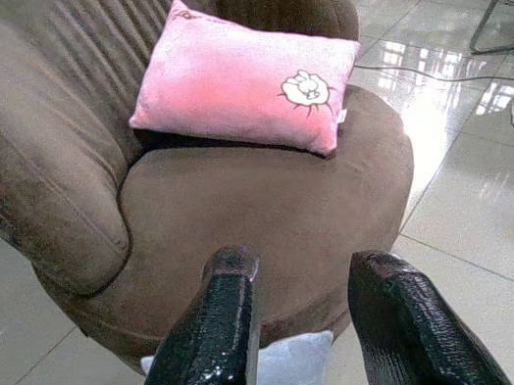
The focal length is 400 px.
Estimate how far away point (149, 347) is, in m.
0.59
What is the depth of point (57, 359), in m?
0.93
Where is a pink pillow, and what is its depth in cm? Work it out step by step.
Location: (226, 80)
Edges: (150, 62), (341, 106)
Size in pixels = √((341 - 150)² + (106 - 62)²) = 196 px
Actual size ≈ 35.9 cm
Distance = focal length × actual size / size in pixels = 400 × 35.9 / 196 = 73.3 cm
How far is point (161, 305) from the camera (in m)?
0.58
